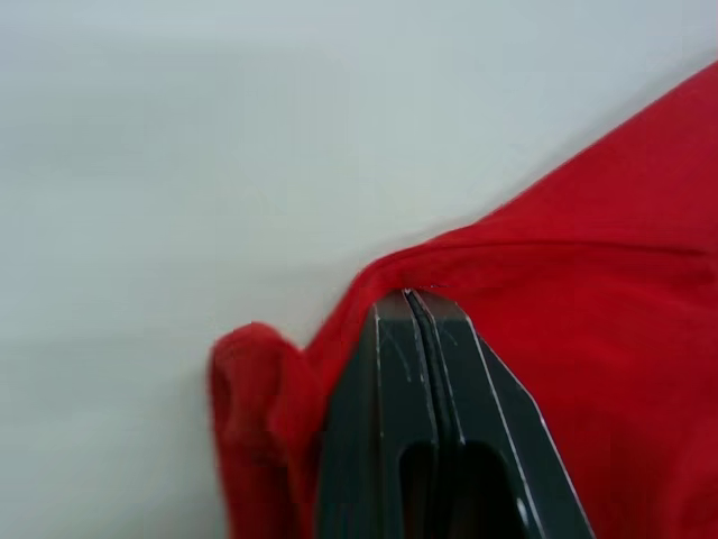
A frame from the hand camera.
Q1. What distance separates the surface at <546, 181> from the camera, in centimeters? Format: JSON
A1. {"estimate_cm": 11.2}

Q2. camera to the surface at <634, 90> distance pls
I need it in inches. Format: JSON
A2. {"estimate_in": 4.8}

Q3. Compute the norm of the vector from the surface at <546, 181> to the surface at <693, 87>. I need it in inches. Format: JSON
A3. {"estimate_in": 2.3}

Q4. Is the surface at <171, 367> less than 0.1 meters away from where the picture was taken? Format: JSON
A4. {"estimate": true}

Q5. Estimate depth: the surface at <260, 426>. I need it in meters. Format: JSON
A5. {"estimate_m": 0.073}

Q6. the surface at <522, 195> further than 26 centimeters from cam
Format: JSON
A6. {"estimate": false}

